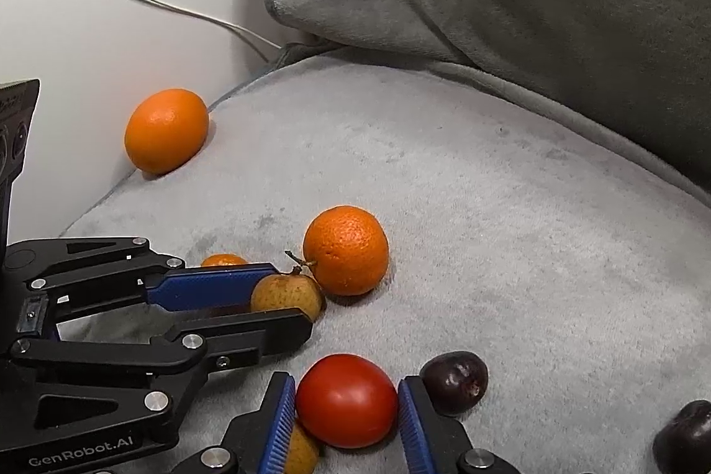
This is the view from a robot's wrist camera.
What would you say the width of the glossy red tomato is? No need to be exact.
3 cm
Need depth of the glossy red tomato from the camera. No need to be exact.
11 cm
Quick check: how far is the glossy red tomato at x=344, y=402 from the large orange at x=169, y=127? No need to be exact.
24 cm
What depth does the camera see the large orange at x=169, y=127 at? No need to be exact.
25 cm
